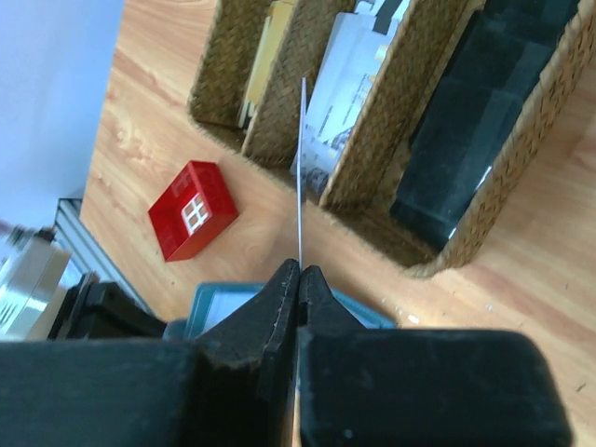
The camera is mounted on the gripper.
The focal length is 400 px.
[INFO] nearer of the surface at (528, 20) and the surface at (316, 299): the surface at (316, 299)
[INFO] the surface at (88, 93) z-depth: 607 millimeters
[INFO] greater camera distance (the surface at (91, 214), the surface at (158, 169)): the surface at (91, 214)
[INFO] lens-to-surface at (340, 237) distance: 324 millimeters
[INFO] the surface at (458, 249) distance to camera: 215 millimeters
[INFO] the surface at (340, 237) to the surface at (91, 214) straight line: 449 millimeters
